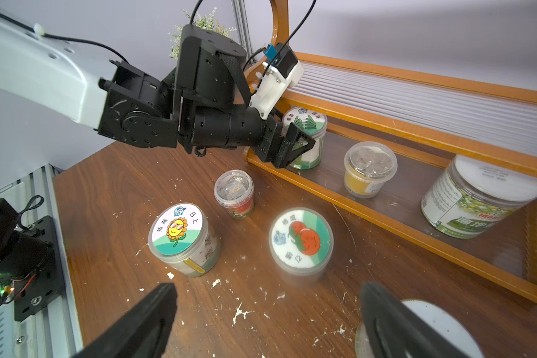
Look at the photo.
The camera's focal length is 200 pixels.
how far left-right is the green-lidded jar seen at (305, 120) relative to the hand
Right by 8.0 cm.
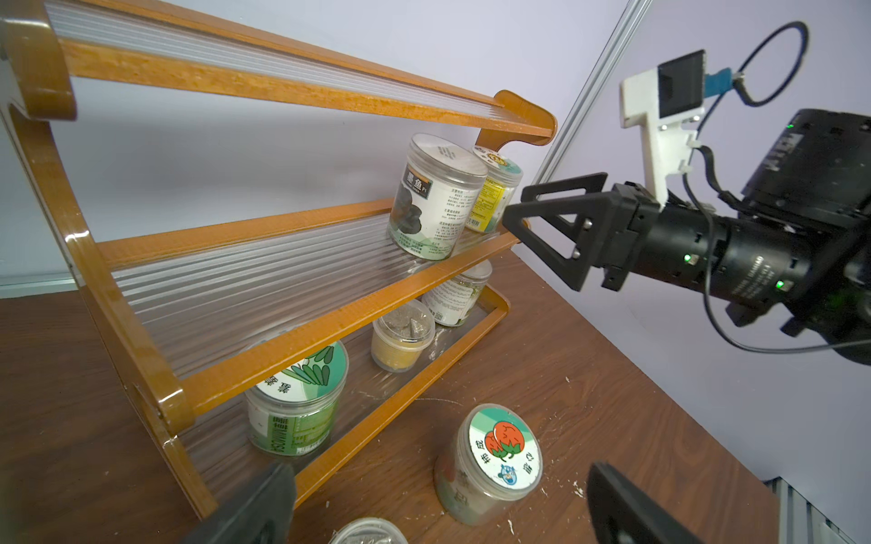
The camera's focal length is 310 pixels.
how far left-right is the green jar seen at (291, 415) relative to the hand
Left by 11.6 cm.
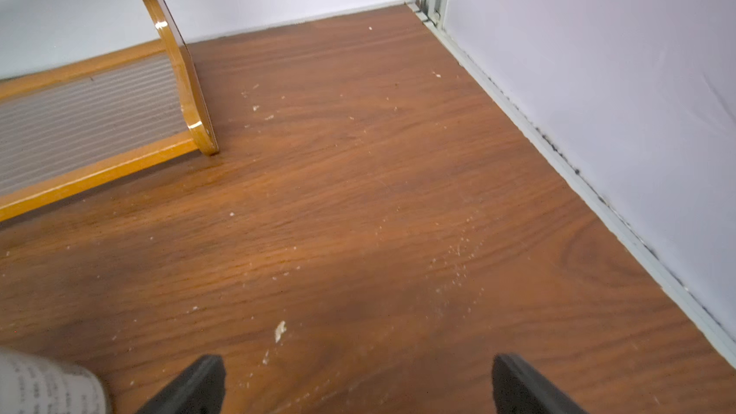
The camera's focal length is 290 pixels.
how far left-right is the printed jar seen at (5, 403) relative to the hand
Left by 11.9 cm.
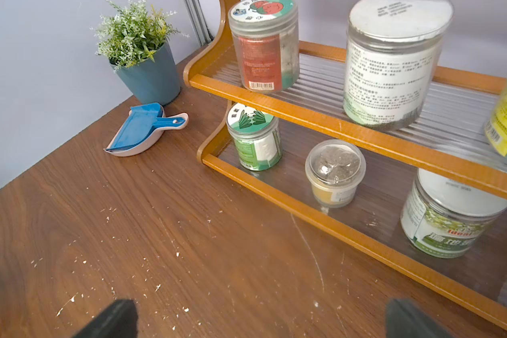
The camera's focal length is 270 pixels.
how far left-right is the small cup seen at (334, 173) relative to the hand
Right by 11.9 cm.
